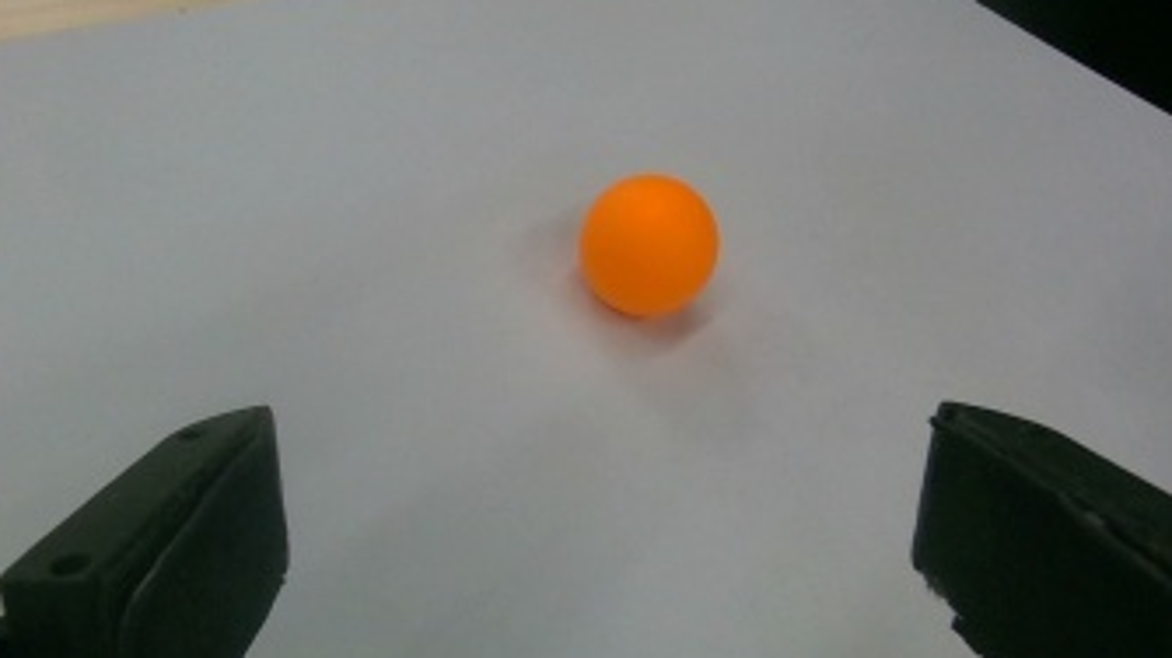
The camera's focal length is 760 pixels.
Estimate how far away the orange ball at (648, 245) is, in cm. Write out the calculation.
Physical size ≈ 3.8 cm
Edge pixels: (648, 176), (648, 316)
Apparent size = 316 - 176 = 140 px
Distance = focal length × physical size / apparent size = 760 × 3.8 / 140 = 20.6 cm
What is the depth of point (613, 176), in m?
0.268
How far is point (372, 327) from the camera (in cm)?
20.8
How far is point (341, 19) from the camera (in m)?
0.293
